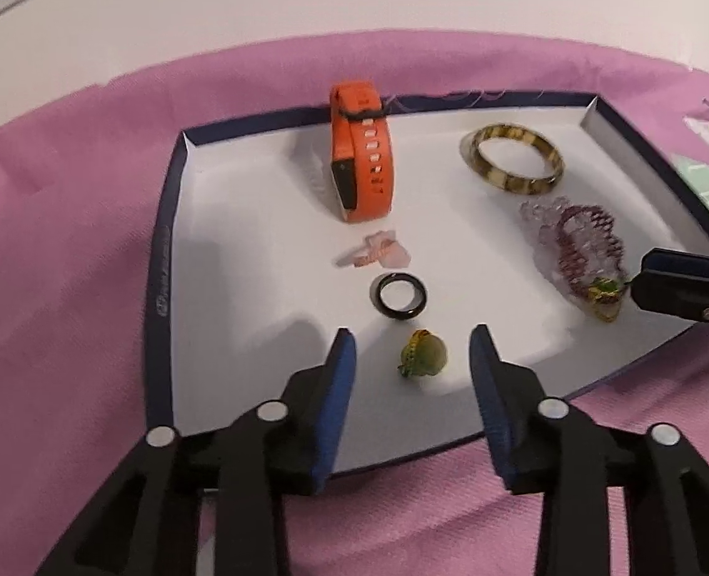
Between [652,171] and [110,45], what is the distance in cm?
40.9

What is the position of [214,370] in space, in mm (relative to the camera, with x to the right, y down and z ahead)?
(-57, 34, 148)

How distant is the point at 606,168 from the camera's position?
8.59 inches

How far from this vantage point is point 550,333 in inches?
6.07

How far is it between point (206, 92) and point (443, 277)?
21.3cm

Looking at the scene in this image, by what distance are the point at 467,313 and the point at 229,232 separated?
0.397ft

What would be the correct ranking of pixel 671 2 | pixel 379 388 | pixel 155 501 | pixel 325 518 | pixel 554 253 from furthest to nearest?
pixel 671 2 > pixel 554 253 > pixel 379 388 > pixel 325 518 > pixel 155 501

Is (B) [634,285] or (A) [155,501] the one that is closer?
(A) [155,501]

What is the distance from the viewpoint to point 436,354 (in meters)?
0.14

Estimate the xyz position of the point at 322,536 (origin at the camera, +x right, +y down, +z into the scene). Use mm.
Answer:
(-14, 87, 114)

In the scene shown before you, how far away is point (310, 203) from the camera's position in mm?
197

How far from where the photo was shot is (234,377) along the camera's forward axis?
14.6 centimetres

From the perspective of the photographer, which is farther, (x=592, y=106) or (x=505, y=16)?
(x=505, y=16)

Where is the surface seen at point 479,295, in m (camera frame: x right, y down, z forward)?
(0.055, 0.004, 0.166)

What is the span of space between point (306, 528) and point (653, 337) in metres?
0.18

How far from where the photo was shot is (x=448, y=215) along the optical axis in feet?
0.63

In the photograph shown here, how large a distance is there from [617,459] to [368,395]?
0.10 m

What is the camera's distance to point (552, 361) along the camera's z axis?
14.7cm

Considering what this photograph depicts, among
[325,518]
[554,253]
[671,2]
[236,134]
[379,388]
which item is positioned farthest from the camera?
[671,2]

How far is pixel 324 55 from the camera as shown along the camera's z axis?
242 mm

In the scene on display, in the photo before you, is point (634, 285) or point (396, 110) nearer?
point (634, 285)

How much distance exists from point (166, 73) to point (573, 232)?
28.7 centimetres

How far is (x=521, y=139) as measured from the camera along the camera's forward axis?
0.23 m
